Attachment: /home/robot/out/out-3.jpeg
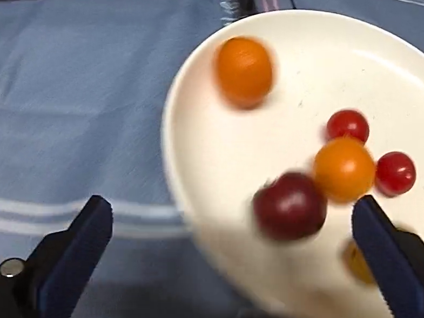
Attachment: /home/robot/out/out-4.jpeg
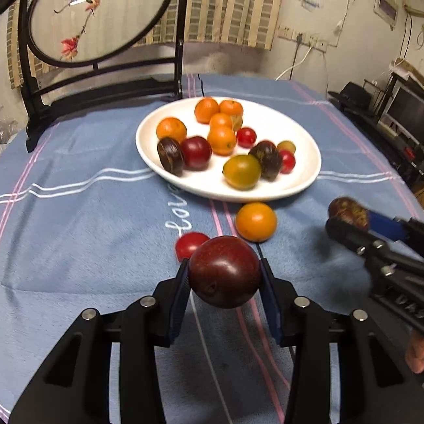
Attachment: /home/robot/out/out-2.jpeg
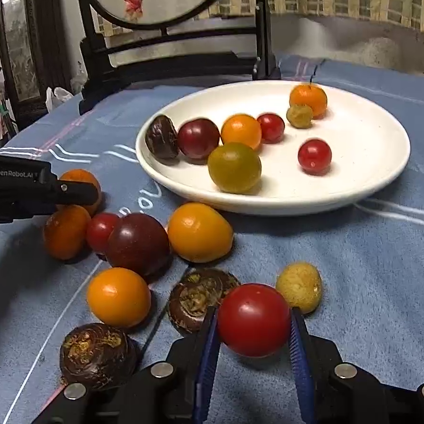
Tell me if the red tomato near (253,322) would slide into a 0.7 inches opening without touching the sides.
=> No.
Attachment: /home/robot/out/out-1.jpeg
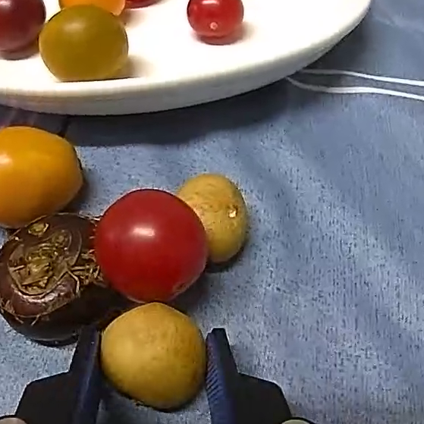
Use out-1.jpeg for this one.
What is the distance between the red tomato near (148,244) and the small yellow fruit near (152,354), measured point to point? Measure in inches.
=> Roughly 1.1 inches.
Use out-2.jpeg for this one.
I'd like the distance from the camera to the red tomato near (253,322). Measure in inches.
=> That's 4.2 inches.
